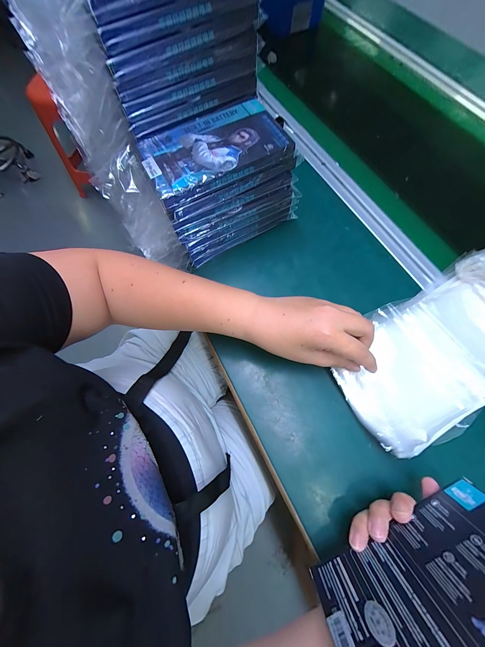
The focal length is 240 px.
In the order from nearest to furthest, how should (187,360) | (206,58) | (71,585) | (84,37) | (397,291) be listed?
(71,585) < (84,37) < (206,58) < (397,291) < (187,360)

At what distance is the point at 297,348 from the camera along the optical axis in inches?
9.12

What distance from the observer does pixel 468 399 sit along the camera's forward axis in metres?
0.26

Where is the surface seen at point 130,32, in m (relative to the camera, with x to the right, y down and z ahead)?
(-0.101, -0.264, 0.215)

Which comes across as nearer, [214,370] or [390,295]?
[390,295]

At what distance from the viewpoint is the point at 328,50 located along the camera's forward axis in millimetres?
635

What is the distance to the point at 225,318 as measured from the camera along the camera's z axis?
243 mm

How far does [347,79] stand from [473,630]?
1054mm

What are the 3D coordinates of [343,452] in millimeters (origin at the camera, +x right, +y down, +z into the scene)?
(115, 146, 270)

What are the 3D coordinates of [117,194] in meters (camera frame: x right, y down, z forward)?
(-0.158, -0.162, 0.300)

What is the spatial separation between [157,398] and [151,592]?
20.2cm

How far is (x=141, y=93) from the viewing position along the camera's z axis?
25.0cm

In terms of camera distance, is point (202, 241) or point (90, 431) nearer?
point (90, 431)

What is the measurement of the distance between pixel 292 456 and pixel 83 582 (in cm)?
19.9

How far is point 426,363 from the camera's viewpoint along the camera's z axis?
278 millimetres

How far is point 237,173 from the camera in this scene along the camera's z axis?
26.4cm

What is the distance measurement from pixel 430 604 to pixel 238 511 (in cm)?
24.3

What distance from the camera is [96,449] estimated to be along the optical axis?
175 millimetres

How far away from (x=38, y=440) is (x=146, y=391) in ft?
0.59

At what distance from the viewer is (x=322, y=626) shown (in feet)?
0.67

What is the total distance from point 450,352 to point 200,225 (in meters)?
0.33

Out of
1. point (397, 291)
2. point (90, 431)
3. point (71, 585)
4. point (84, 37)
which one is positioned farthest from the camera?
point (397, 291)
